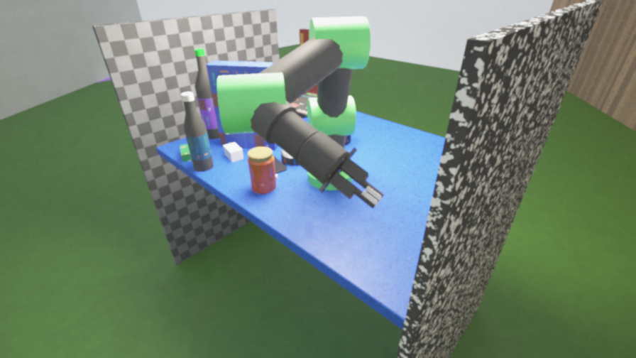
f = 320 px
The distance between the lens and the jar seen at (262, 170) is 0.826 metres.
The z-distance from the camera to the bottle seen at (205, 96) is 1.085 metres.
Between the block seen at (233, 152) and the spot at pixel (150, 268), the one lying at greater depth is the spot at pixel (150, 268).
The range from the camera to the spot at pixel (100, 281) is 1.527 metres.
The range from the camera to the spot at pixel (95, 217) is 1.940 metres.
